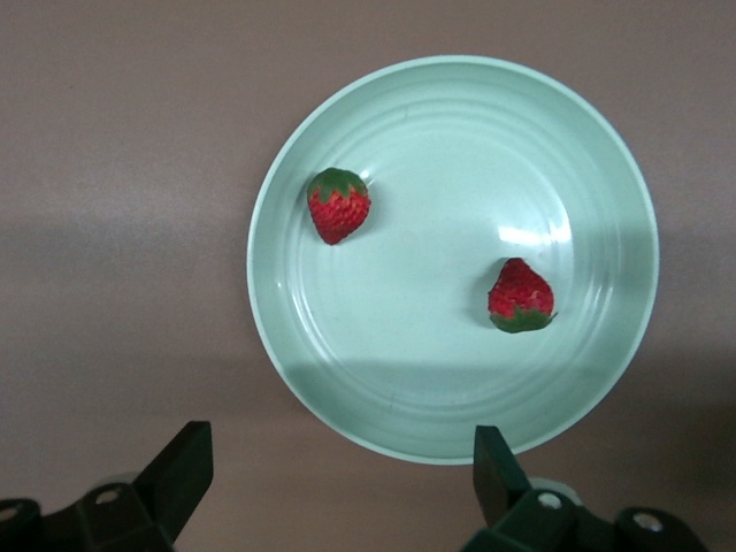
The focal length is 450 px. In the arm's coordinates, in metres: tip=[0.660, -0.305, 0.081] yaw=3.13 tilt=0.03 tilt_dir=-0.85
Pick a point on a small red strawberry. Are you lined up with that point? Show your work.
Small red strawberry: pixel (338, 200)
Going straight down, the gripper lands at: (354, 389)
Gap right in the image ~ -0.004 m
Gap up in the image ~ 0.096 m
Image right, in the arm's axes = (cos(yaw), sin(yaw)) = (cos(3.13), sin(3.13)) = (-1.000, 0.012)
Image up, in the arm's axes = (-sin(yaw), cos(yaw)) = (-0.012, -1.000)
Move = gap right * image right + gap up * image up = -0.004 * (-1.000, 0.012) + 0.096 * (-0.012, -1.000) = (0.003, -0.096) m
New position = tip + move = (0.660, -0.305) + (0.003, -0.096) = (0.663, -0.401) m
Distance to move = sqrt(0.003**2 + (-0.096)**2) = 0.096 m
Lined up (within 0.02 m)? 0.096 >= 0.02, so no
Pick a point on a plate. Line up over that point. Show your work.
Plate: pixel (487, 163)
Going straight down, the gripper lands at: (354, 389)
Gap right in the image ~ 0.071 m
Gap up in the image ~ 0.116 m
Image right, in the arm's axes = (cos(yaw), sin(yaw)) = (cos(3.13), sin(3.13)) = (-1.000, 0.012)
Image up, in the arm's axes = (-sin(yaw), cos(yaw)) = (-0.012, -1.000)
Move = gap right * image right + gap up * image up = 0.071 * (-1.000, 0.012) + 0.116 * (-0.012, -1.000) = (-0.072, -0.115) m
New position = tip + move = (0.660, -0.305) + (-0.072, -0.115) = (0.588, -0.420) m
Distance to move = sqrt((-0.072)**2 + (-0.115)**2) = 0.136 m
Already lined up (within 0.02 m)? 0.136 >= 0.02, so no
